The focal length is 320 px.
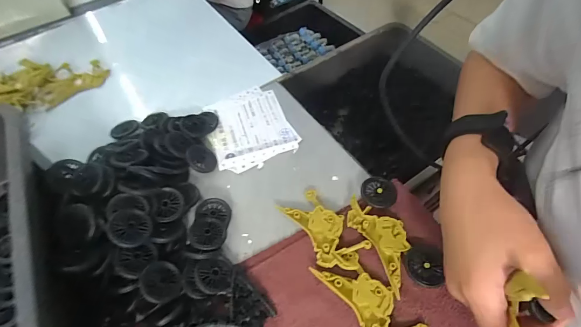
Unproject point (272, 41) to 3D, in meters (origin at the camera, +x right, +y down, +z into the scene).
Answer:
(-0.063, -0.426, 1.122)

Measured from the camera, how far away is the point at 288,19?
3.664 feet

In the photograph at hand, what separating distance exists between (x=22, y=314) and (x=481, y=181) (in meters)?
0.333

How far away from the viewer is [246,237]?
343 millimetres

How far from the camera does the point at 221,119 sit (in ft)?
1.465

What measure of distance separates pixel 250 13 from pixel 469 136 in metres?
0.980

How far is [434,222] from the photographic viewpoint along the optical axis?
333 mm

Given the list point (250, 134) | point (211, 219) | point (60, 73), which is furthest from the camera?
point (60, 73)

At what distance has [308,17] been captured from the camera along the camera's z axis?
1.138 m

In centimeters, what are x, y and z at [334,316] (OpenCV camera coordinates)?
(4.0, 13.8, 29.1)

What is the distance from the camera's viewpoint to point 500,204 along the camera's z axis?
0.739ft

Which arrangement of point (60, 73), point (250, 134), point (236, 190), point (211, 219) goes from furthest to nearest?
point (60, 73) → point (250, 134) → point (236, 190) → point (211, 219)

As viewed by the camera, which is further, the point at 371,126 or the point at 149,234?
the point at 371,126

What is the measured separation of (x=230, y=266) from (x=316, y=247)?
0.087 meters

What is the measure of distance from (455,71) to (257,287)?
69.1 cm

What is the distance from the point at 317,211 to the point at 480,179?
15.9cm

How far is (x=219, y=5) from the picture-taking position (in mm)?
1003

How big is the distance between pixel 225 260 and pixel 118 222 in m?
0.107

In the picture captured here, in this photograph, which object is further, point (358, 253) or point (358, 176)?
point (358, 176)

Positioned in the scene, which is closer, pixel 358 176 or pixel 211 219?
pixel 211 219

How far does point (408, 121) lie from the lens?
2.282 feet

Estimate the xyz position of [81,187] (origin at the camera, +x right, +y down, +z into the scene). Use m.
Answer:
(-0.215, 0.025, 0.331)

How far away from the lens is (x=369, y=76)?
2.587 ft
